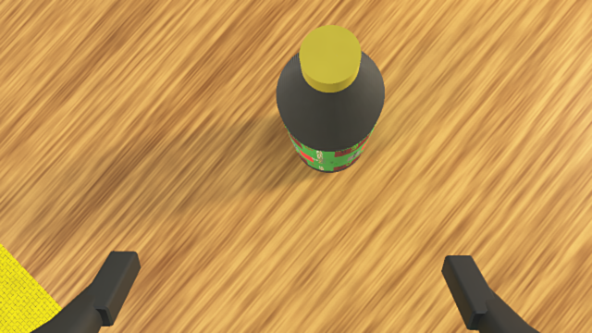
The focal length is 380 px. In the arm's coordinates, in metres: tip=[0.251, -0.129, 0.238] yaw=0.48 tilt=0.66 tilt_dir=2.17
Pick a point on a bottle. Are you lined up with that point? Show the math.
Bottle: at (330, 108)
Spot straight below the gripper: (317, 234)
Offset right in the picture ≈ 0.012 m
Offset up in the picture ≈ 0.074 m
Picture right, in the arm's axes = (cos(yaw), sin(yaw)) = (cos(0.48), sin(0.48)) = (0.887, 0.462)
Picture up, in the arm's axes = (-sin(yaw), cos(yaw)) = (-0.462, 0.887)
Move = offset right × picture right + offset up × picture up = 0.012 × (0.887, 0.462) + 0.074 × (-0.462, 0.887) = (-0.024, 0.071) m
Target = tip + move = (0.251, -0.129) + (-0.024, 0.071) = (0.227, -0.058) m
Distance to move = √((-0.024)² + 0.071²) = 0.075 m
Lined up (within 0.02 m)? 0.075 ≥ 0.02, so no
